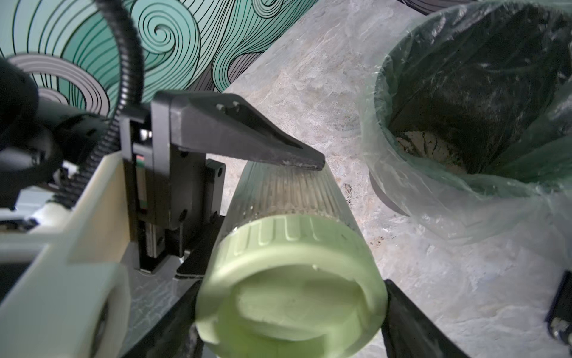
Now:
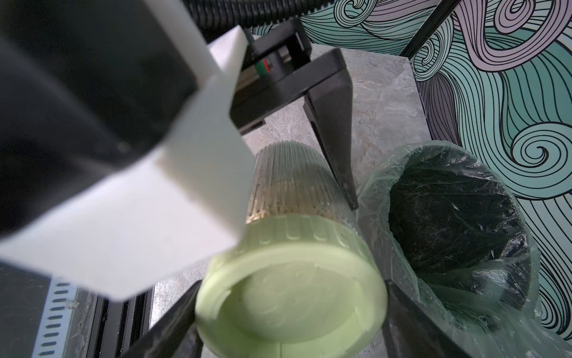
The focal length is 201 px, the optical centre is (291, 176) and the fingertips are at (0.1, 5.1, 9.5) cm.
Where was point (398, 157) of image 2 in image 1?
[372, 85]
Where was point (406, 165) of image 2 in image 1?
[388, 82]
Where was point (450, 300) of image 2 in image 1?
[540, 164]
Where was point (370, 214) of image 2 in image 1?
[377, 158]
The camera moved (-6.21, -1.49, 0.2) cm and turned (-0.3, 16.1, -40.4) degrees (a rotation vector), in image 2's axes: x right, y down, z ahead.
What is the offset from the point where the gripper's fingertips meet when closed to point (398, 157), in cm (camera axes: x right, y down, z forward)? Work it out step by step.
Match in image 1: (372, 85)
Lens distortion: small, but non-square pixels can throw off triangulation
Estimated depth ≈ 24.7 cm
Right of the camera = (x - centre x) * depth / focal length = (398 - 291) * 24.7 / 201 = 13.1 cm
Down from the camera = (y - centre y) * depth / focal length = (157 - 176) * 24.7 / 201 = -2.3 cm
Offset = (right, down, depth) - fingertips = (13.1, -2.3, 24.7) - (0.1, 5.1, 9.5) = (13.0, -7.4, 15.2) cm
Between the fingers? no
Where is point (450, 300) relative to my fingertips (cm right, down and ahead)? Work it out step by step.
Match in image 1: (540, 164)
Lens distortion: small
With the camera's turn undone = (540, 164) rotated by (0.3, -16.1, 40.4) degrees = (398, 277)
Shift in x = 398 - 450 = -52 px
Pixels from centre = 398 - 291 = 107 px
Depth = (focal length * move right - pixels from centre * move ahead) / shift = (201 * (-6.21) - 107 * 0.2) / (-52) = (-1248.21 - 21.4) / (-52) = -1269.61 / (-52) = 24.4 cm
Right of the camera ≈ 19.4 cm
Down from the camera ≈ 14.1 cm
Offset = (right, down, depth) - fingertips = (19.4, 14.1, 24.4) - (0.1, 5.1, 9.5) = (19.3, 9.0, 14.9) cm
Between the fingers? no
